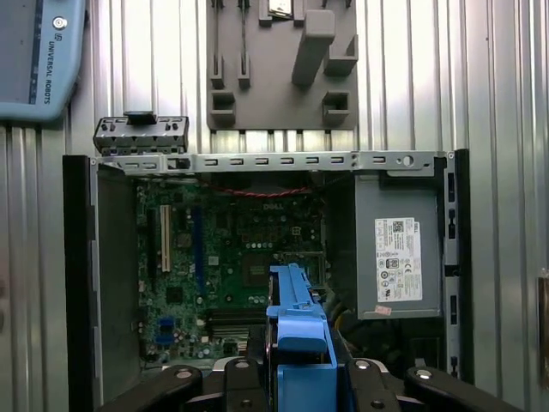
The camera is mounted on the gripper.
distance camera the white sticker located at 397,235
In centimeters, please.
31.5
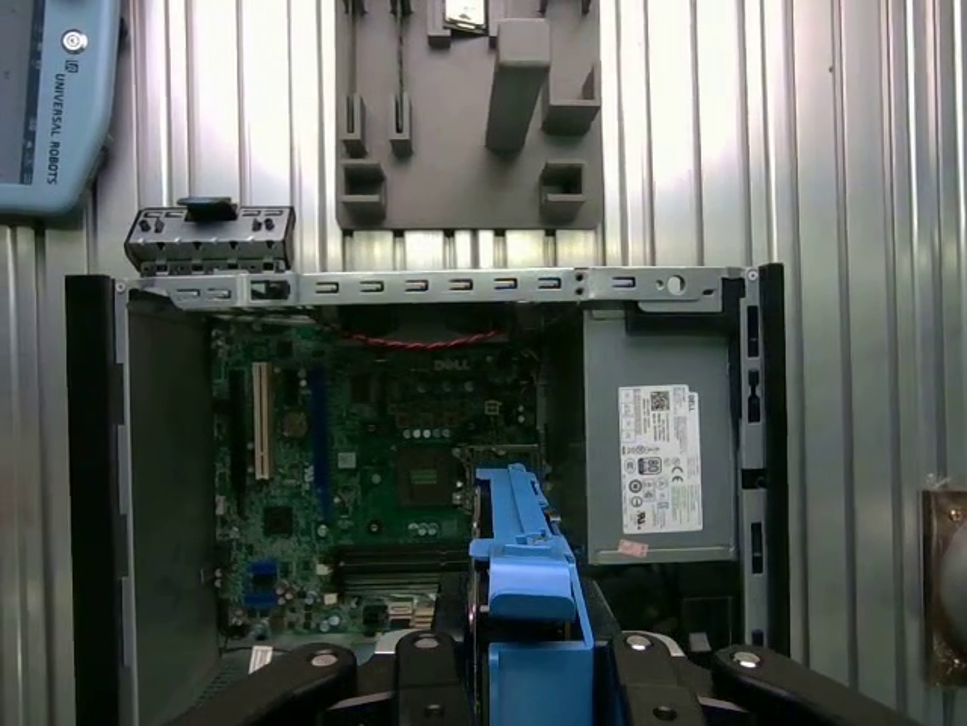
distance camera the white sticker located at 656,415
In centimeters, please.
31.5
